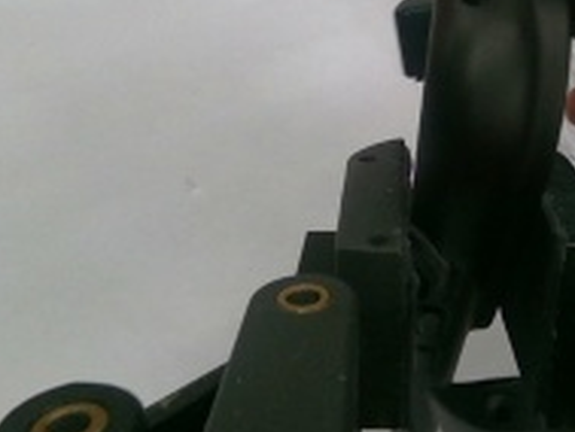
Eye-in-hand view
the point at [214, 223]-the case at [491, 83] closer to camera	The case at [491, 83].
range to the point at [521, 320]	0.089 metres.
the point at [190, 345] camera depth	0.232 metres.
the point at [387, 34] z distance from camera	0.310 metres.
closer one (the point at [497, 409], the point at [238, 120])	The point at [497, 409].
